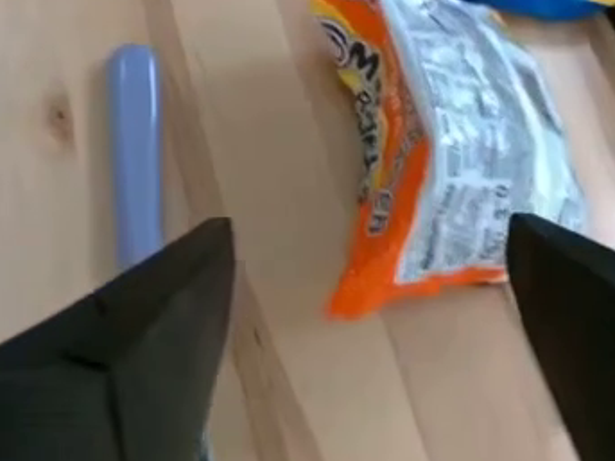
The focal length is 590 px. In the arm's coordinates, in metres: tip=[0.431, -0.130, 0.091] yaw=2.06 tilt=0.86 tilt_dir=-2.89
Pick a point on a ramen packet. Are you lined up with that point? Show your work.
Ramen packet: pixel (461, 128)
Where the gripper would land if it went straight down: (280, 337)
Gap right in the picture ≈ 0.041 m
Gap up in the picture ≈ 0.053 m
Picture right, in the arm's axes = (cos(yaw), sin(yaw)) = (cos(2.06), sin(2.06)) = (-0.470, 0.883)
Picture up, in the arm's axes = (-sin(yaw), cos(yaw)) = (-0.883, -0.470)
Move = gap right × picture right + gap up × picture up = 0.041 × (-0.470, 0.883) + 0.053 × (-0.883, -0.470) = (-0.066, 0.011) m
Goal = tip + move = (0.431, -0.130) + (-0.066, 0.011) = (0.365, -0.119) m
Length of the move = √((-0.066)² + 0.011²) = 0.067 m
Lined up (within 0.02 m)? 0.067 ≥ 0.02, so no
